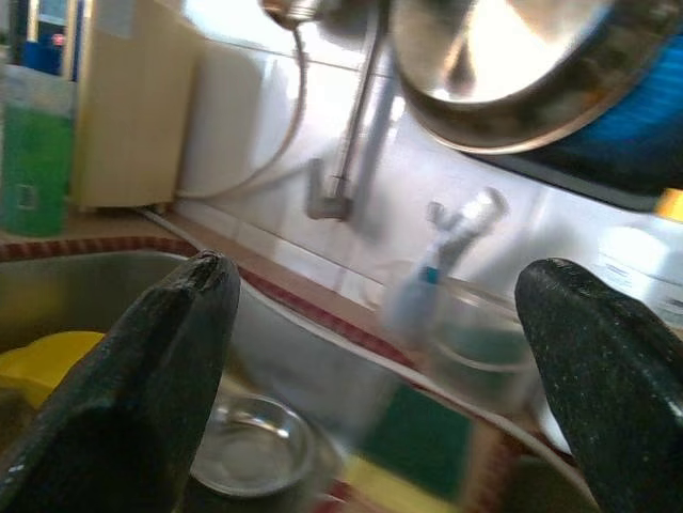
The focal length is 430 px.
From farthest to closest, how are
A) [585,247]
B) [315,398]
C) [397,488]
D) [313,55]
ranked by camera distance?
[313,55]
[315,398]
[585,247]
[397,488]

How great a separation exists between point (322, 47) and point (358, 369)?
0.398m

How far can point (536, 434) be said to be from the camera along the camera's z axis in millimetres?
364

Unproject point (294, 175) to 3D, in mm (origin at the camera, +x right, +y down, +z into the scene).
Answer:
(-62, -101, 580)

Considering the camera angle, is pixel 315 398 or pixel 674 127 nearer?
pixel 674 127

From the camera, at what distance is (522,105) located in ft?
1.189

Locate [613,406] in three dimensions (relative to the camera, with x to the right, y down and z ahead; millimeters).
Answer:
(44, 25, 68)

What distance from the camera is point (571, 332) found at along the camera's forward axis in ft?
0.260

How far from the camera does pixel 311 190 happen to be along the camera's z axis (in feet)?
1.581

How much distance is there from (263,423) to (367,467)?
0.267 meters

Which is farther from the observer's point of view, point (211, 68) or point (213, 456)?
point (211, 68)

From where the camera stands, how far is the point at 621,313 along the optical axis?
0.071 m

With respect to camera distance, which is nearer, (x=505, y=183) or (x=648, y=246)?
(x=648, y=246)

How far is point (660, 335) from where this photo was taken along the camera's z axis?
2.60 inches

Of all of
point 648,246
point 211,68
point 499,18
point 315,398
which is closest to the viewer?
point 648,246

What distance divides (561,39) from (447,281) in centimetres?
23.2

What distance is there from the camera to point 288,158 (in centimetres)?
58.1

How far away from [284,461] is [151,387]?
444 millimetres

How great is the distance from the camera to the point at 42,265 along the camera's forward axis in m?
0.449

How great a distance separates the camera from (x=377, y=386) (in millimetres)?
428

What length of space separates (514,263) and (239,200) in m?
0.387

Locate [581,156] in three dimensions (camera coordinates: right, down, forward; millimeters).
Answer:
(212, -83, 374)

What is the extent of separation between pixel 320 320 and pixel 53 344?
0.924 feet
